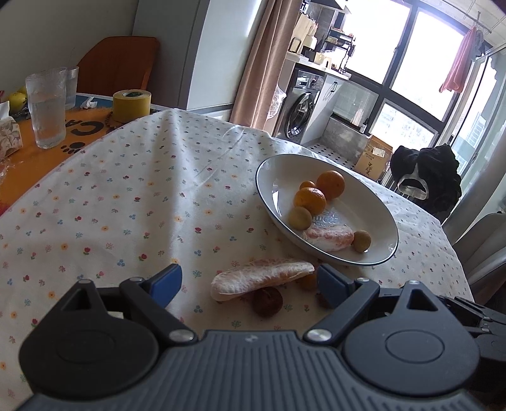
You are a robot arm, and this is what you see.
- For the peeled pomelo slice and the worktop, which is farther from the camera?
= worktop
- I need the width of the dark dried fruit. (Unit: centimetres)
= 2.7
